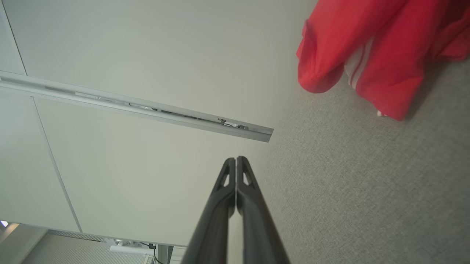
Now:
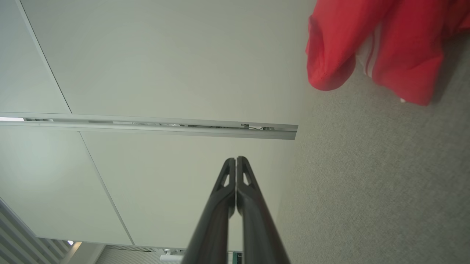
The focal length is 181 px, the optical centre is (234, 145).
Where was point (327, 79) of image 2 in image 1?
[316, 81]
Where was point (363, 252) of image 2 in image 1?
[322, 253]
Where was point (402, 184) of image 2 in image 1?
[367, 191]
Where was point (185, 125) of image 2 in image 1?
[158, 110]
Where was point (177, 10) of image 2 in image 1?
out of view
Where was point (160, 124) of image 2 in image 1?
[130, 104]
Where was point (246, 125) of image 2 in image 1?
[223, 120]
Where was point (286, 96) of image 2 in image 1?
[265, 99]
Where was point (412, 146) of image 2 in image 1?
[382, 157]
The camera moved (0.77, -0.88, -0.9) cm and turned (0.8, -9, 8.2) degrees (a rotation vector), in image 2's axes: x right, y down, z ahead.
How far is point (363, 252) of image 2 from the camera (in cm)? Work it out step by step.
Match in image 1: (322, 253)
Lens distortion: too large to triangulate
Estimated depth ≈ 19.4 cm
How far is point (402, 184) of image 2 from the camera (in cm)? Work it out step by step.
Match in image 1: (367, 191)
Lens distortion: too large to triangulate
Estimated depth ≈ 15.5 cm
